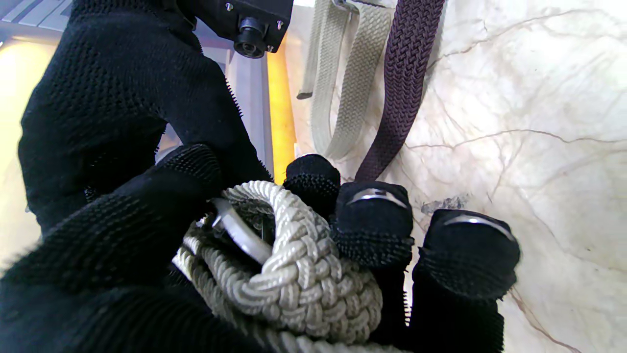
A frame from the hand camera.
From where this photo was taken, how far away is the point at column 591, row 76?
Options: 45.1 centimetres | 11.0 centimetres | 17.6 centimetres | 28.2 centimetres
11.0 centimetres
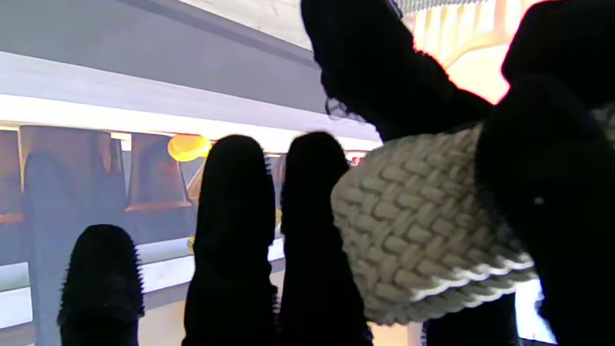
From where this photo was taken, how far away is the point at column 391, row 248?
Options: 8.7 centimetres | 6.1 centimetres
8.7 centimetres
